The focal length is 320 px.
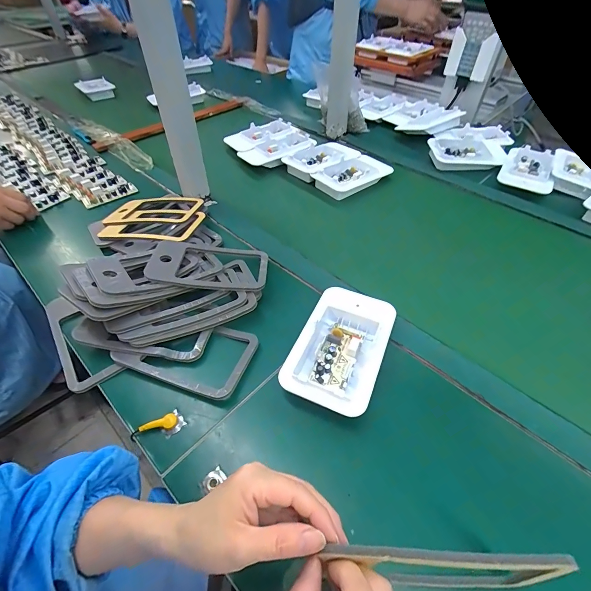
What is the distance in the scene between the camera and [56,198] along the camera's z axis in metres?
0.676

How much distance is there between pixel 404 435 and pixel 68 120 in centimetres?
126.8

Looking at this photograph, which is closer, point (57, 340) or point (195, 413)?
point (195, 413)

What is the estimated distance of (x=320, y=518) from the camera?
22.2 cm

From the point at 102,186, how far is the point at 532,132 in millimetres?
1478

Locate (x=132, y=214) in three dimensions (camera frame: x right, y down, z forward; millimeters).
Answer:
(-307, -153, 605)

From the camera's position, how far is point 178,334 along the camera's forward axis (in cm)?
42.0

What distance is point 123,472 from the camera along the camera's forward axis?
317mm

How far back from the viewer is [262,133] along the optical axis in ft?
2.793

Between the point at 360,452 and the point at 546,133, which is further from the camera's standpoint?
the point at 546,133

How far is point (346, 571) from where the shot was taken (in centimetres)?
20.1

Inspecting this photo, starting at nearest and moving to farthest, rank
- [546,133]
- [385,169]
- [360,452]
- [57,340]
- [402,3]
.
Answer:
1. [57,340]
2. [360,452]
3. [385,169]
4. [402,3]
5. [546,133]

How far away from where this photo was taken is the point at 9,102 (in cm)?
113.0

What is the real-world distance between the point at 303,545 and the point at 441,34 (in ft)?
6.191

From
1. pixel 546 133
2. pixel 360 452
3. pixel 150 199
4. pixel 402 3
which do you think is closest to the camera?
pixel 360 452

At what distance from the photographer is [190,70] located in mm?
1397

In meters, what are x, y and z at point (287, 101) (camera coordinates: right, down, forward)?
(-0.042, -0.993, 1.652)

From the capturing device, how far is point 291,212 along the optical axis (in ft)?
2.309

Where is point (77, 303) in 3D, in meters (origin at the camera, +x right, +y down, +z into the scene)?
(-0.269, 0.010, 0.397)

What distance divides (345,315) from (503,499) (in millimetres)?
312

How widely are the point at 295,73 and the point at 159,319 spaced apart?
5.106 ft

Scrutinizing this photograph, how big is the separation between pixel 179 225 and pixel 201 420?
0.354m

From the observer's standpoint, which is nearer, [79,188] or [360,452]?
[360,452]
